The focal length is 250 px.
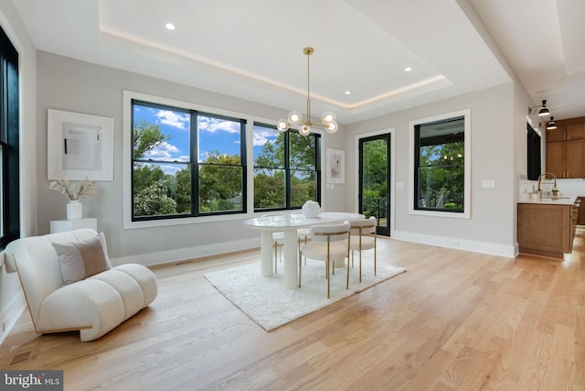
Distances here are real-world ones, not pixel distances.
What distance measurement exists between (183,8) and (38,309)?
2925 mm

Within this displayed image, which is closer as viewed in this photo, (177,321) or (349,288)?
(177,321)

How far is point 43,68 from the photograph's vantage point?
3000mm

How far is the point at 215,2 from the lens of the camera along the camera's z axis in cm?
248

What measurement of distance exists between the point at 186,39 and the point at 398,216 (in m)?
4.94

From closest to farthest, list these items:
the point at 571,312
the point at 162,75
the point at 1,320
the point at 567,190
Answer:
the point at 1,320 < the point at 571,312 < the point at 162,75 < the point at 567,190

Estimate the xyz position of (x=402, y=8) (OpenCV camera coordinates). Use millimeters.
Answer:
(1013, -1716, 2318)

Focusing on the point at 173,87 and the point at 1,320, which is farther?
the point at 173,87

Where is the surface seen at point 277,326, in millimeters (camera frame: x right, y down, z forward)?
(-124, 1073, 2068)

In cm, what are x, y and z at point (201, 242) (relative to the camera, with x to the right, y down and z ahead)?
(-152, 78, 421)

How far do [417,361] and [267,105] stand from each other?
4.61 metres

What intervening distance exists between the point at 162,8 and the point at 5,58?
4.88 feet

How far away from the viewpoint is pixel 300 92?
4.86m

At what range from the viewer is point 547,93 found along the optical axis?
16.3 ft

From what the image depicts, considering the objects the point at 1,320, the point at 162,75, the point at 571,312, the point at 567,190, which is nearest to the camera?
the point at 1,320

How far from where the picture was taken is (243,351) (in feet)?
5.84

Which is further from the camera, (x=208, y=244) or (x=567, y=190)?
(x=567, y=190)

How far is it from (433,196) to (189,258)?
184 inches

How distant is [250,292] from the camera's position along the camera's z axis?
8.93 ft

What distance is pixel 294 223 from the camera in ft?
9.53

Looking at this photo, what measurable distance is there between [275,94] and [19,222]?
374 centimetres

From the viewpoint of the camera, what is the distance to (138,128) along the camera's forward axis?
372 centimetres

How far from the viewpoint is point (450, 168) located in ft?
15.7
